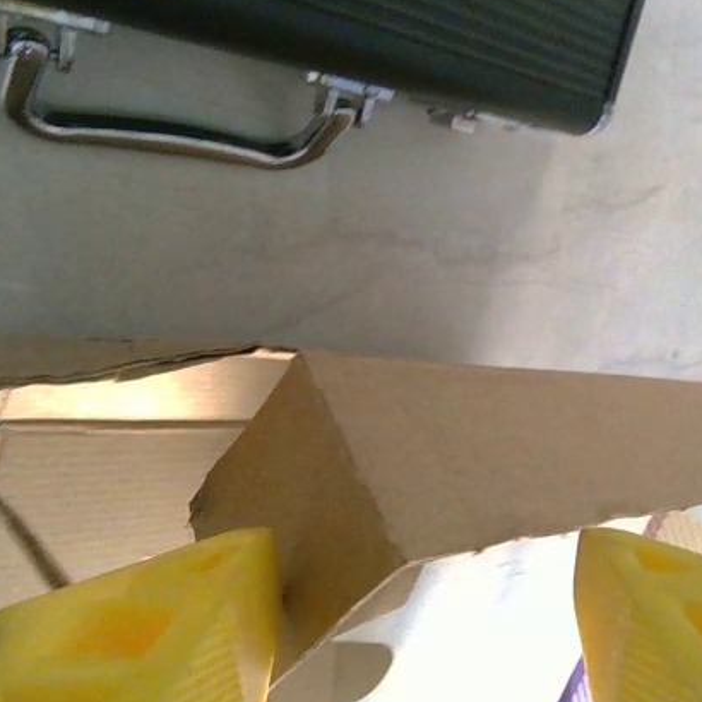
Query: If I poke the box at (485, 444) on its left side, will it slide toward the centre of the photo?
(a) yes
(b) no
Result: (b) no
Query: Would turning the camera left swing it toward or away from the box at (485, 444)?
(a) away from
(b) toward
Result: (a) away from
